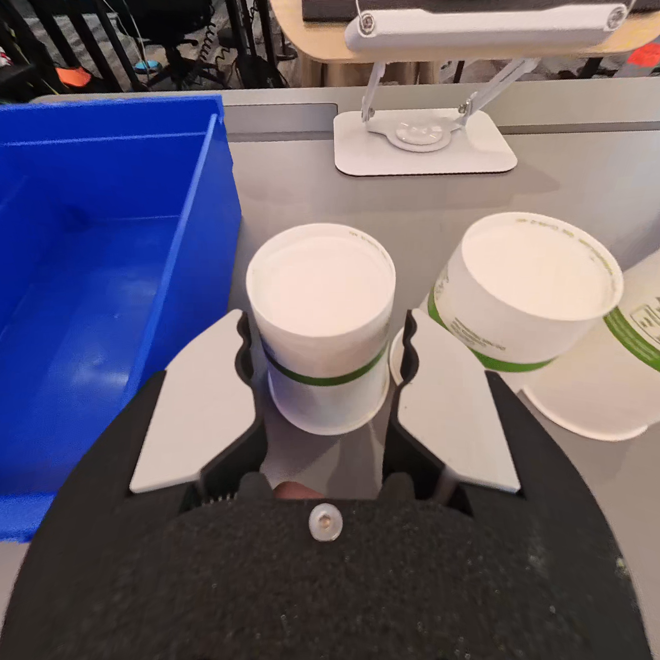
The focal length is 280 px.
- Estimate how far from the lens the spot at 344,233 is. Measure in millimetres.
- 129 millimeters
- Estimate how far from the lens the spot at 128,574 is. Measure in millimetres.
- 43 millimeters
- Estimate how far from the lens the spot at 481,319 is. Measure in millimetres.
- 118 millimeters
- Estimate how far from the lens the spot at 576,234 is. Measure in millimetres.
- 125 millimeters
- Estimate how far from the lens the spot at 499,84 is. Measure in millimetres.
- 311 millimeters
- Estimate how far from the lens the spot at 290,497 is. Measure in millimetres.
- 161 millimeters
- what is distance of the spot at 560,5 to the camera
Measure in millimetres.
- 214 millimeters
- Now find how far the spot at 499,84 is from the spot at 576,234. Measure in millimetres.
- 308 millimeters
